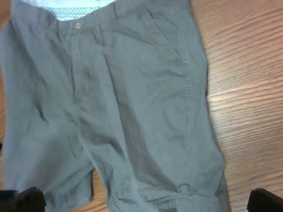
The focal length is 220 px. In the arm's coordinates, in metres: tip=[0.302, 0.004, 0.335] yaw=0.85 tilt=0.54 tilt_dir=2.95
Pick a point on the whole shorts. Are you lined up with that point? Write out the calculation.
Whole shorts: at (122, 100)
Where the gripper would land: (197, 143)
Offset right in the image ≈ -0.162 m
Offset up in the image ≈ 0.087 m
Image right, in the arm's axes = (cos(yaw), sin(yaw)) = (cos(0.85), sin(0.85)) = (0.660, 0.751)
Image up, in the arm's axes = (-sin(yaw), cos(yaw)) = (-0.751, 0.660)
Move = offset right × image right + offset up × image up = -0.162 × (0.660, 0.751) + 0.087 × (-0.751, 0.660) = (-0.172, -0.064) m
New position = tip + move = (0.302, 0.004) + (-0.172, -0.064) = (0.130, -0.060) m
Length of the move = √((-0.172)² + (-0.064)²) = 0.184 m
Lined up (within 0.02 m)? 0.184 ≥ 0.02, so no
